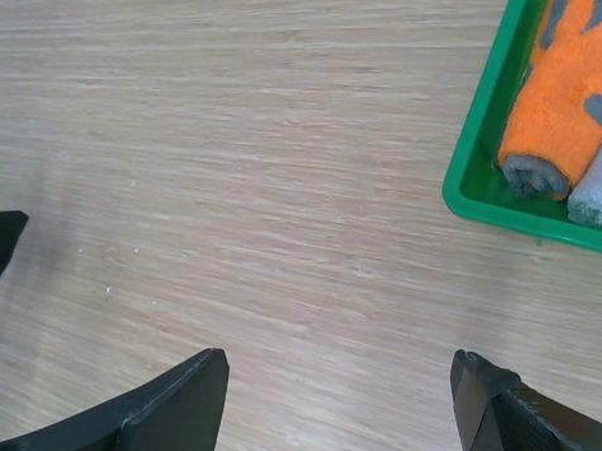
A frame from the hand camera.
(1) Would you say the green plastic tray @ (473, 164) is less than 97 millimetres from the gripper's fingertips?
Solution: No
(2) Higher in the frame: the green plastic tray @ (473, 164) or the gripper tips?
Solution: The green plastic tray @ (473, 164) is higher in the frame.
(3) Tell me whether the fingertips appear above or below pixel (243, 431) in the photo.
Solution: In the photo, the fingertips are above pixel (243, 431).
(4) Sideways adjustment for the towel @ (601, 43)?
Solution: Relative to the jaws, the side-to-side position of the towel @ (601, 43) is 14.8 centimetres right.
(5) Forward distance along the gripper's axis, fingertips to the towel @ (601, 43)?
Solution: The along-axis distance from the fingertips to the towel @ (601, 43) works out to 21.4 centimetres.
